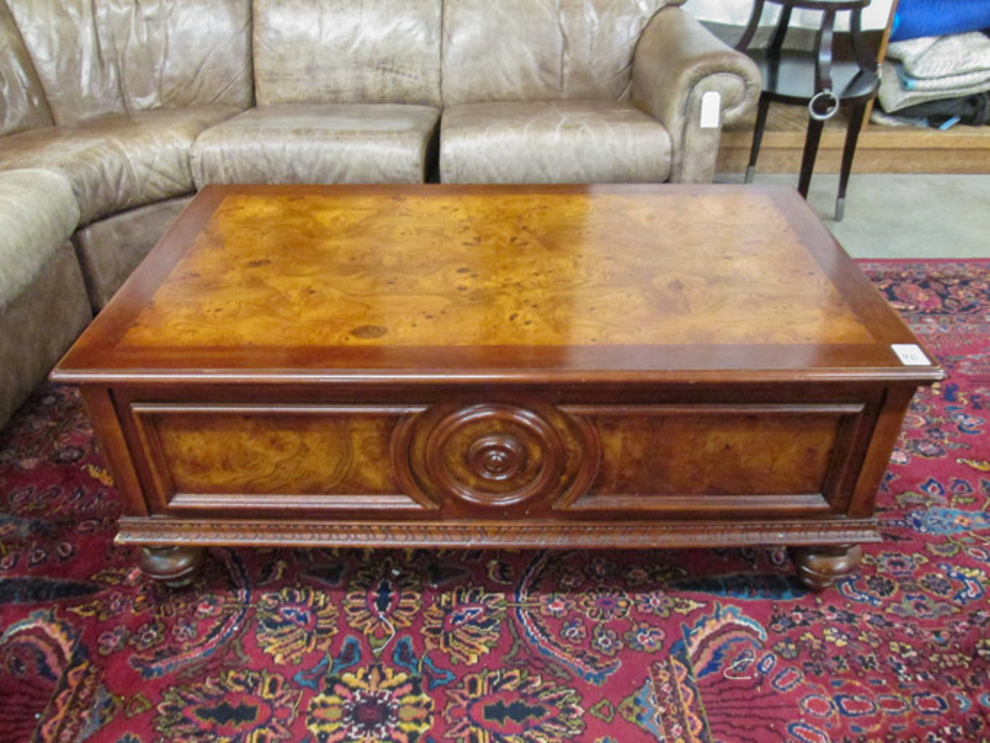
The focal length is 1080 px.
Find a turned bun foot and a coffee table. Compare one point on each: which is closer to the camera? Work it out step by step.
Turned bun foot: pixel (824, 564), depth ≈ 167.4 cm
Coffee table: pixel (497, 375), depth ≈ 148.1 cm
Comparison: 148.1 < 167.4
Closer to the camera: coffee table
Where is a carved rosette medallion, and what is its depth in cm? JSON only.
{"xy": [494, 455], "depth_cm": 156.5}
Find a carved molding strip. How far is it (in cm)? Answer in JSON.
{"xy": [489, 536], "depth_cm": 163.9}
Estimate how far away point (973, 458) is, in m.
2.002
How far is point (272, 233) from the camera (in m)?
1.855
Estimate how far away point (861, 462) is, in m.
1.576
